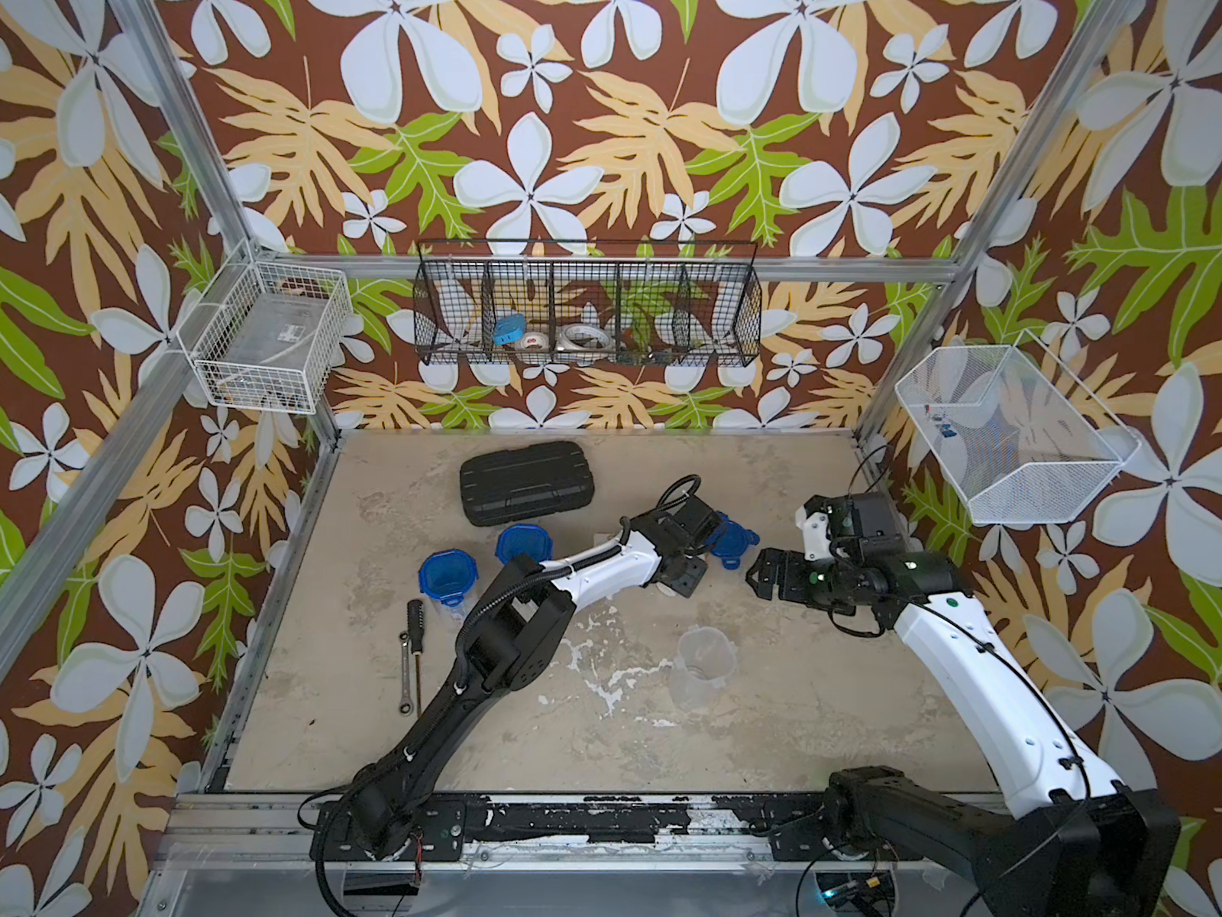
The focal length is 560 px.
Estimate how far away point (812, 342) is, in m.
1.08
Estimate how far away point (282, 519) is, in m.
1.09
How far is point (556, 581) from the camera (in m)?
0.61
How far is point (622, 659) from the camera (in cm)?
91.5
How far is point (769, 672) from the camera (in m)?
0.91
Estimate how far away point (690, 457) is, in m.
1.21
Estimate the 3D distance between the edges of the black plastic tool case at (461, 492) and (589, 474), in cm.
25.0
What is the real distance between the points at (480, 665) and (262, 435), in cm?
66.2
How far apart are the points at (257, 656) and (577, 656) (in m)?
0.56
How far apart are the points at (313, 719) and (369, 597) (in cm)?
21.0
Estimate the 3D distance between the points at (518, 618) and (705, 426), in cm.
79.1
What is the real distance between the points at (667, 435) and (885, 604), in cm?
73.8
